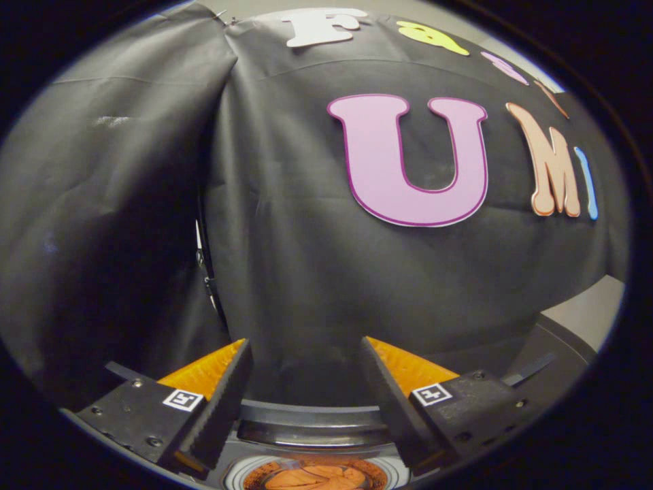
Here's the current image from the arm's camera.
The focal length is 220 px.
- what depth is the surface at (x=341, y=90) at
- 28.5 centimeters
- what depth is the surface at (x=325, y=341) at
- 34.7 centimeters
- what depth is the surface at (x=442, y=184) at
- 29.3 centimeters
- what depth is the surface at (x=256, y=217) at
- 32.5 centimeters
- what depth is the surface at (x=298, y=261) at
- 33.7 centimeters
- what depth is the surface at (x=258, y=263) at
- 33.1 centimeters
